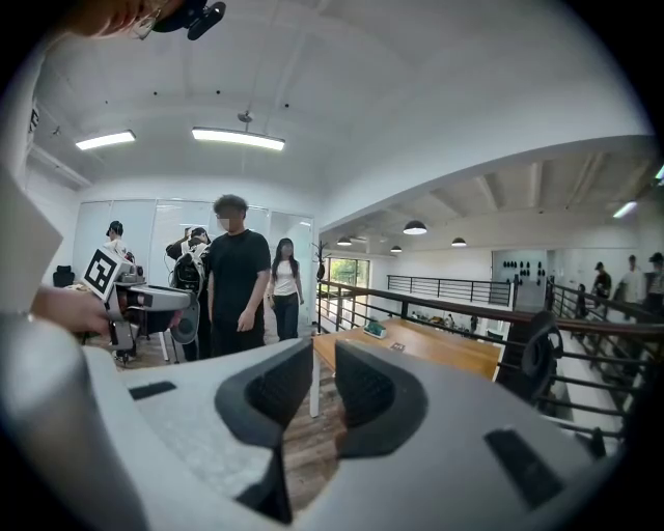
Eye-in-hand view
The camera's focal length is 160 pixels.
Prompt: i need the depth for the surface at x=379, y=283
Response: Roughly 27.1 feet.

Prompt: How far off is the surface at x=412, y=240 from whoever took this picture?
Response: Roughly 22.8 feet.

Prompt: Depth-wise, which is further back, the surface at x=245, y=274 or the surface at x=413, y=246?
Response: The surface at x=413, y=246.

